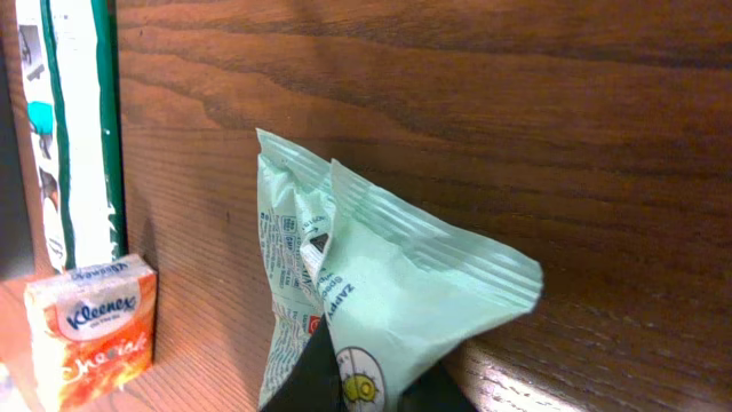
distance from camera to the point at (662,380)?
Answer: 7.1 cm
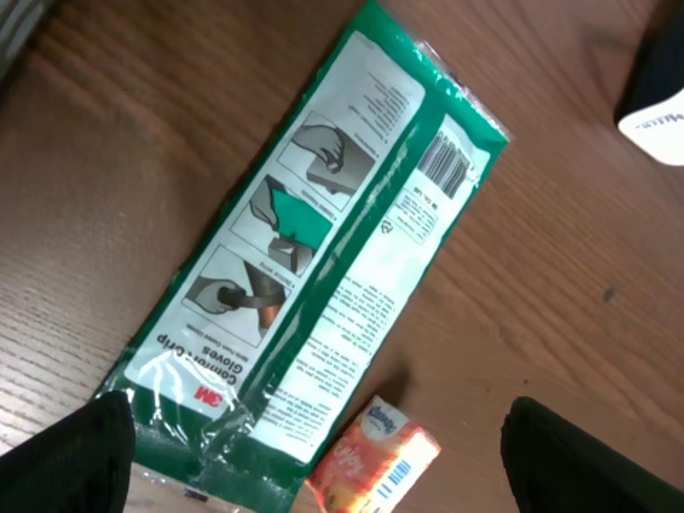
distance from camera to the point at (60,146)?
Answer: 22.8 cm
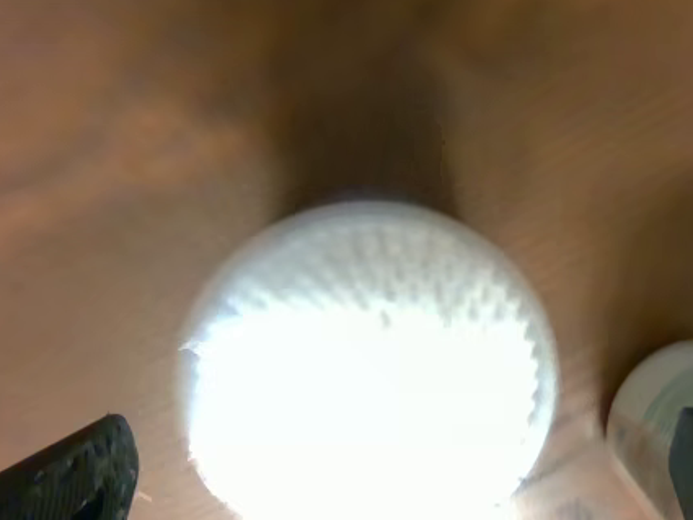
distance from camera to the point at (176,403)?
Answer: 20.6 cm
